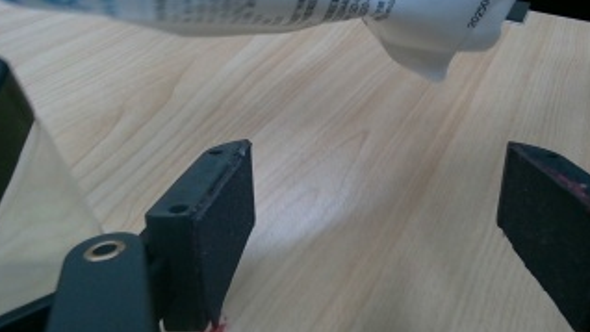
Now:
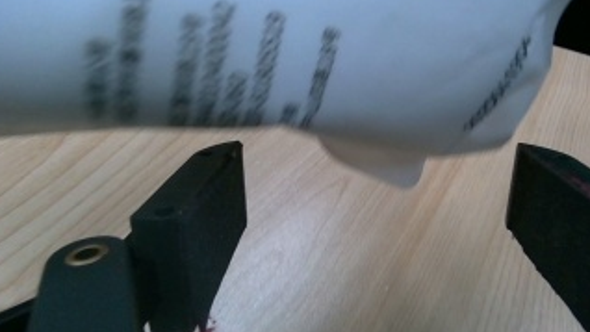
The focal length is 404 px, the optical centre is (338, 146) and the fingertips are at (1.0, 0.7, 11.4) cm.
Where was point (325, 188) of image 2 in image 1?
[348, 139]
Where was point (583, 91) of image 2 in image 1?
[572, 49]
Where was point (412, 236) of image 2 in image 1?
[420, 181]
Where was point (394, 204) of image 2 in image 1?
[410, 146]
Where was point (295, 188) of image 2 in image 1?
[322, 141]
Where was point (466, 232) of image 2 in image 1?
[469, 170]
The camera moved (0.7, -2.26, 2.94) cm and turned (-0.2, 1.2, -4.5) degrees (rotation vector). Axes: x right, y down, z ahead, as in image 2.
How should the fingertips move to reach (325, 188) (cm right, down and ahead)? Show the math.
Same point in image 1: (348, 139)
Lens distortion: small
With the camera's turn undone = (348, 139) rotated by (0.2, -1.2, 4.5) degrees = (340, 138)
Disparity in y = 138 - 188 = -50 px
Pixels from centre = 138 - 146 = -8 px
Depth = (focal length * move down - pixels from centre * move ahead) / disparity = (404 * (-2.26) - (-8) * 2.94) / (-50) = (-913.04 - (-23.52)) / (-50) = -889.52 / (-50) = 17.8 cm
Right of the camera = (x - centre x) * depth / focal length = (325 - 338) * 17.8 / 404 = -0.6 cm
Down from the camera = (y - centre y) * depth / focal length = (188 - 146) * 17.8 / 404 = 1.9 cm
Offset = (right, down, depth) - fingertips = (-0.6, 1.9, 17.8) - (1.0, 0.7, 11.4) = (-1.6, 1.2, 6.4) cm
Between the fingers? no
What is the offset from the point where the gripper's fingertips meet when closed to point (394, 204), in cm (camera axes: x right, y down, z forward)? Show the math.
Same point in image 1: (410, 146)
Lens distortion: small
With the camera's turn undone = (410, 146) rotated by (0.2, -1.2, 4.5) degrees = (401, 150)
Disparity in y = 150 - 204 = -54 px
Pixels from centre = 150 - 146 = 4 px
Depth = (focal length * move down - pixels from centre * move ahead) / disparity = (404 * (-2.26) - 4 * 2.94) / (-54) = (-913.04 - 11.76) / (-54) = -924.8 / (-54) = 17.1 cm
Right of the camera = (x - centre x) * depth / focal length = (394 - 338) * 17.1 / 404 = 2.4 cm
Down from the camera = (y - centre y) * depth / focal length = (204 - 146) * 17.1 / 404 = 2.5 cm
Offset = (right, down, depth) - fingertips = (2.4, 2.5, 17.1) - (1.0, 0.7, 11.4) = (1.4, 1.8, 5.7) cm
Between the fingers? no
